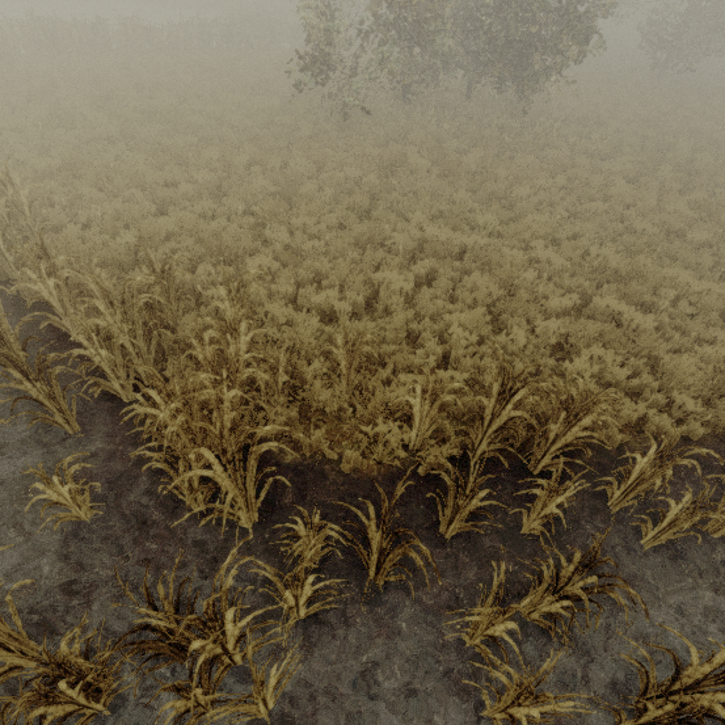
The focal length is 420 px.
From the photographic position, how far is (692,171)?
15136 millimetres

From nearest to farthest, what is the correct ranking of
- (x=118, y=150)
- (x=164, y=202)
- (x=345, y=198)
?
(x=164, y=202), (x=345, y=198), (x=118, y=150)

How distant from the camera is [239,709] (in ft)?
9.99

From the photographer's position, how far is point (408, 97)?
19.1 m

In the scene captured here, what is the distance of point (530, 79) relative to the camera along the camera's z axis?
52.7 ft

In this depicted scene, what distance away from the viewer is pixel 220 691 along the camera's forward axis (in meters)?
3.91

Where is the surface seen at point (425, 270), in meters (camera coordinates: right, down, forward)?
(1.34, -1.97, 8.94)

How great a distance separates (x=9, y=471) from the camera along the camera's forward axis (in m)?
5.29

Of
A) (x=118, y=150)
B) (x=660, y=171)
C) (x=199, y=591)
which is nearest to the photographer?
(x=199, y=591)

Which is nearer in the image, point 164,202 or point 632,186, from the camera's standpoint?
point 164,202

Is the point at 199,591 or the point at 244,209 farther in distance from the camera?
the point at 244,209

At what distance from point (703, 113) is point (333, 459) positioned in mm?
28199

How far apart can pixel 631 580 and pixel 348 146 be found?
45.6 ft

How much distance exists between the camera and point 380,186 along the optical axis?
1158 centimetres

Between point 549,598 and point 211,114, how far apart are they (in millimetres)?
19151

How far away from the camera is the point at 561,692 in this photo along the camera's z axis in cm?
410

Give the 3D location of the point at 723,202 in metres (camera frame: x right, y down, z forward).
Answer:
(10.83, -4.82, 12.68)

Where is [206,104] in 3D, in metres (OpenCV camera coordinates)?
(-6.76, -11.19, 17.93)

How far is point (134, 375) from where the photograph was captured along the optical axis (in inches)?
242

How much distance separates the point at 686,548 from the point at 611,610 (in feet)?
4.71

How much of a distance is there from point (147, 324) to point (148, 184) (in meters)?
7.13

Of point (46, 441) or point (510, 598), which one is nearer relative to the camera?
point (510, 598)
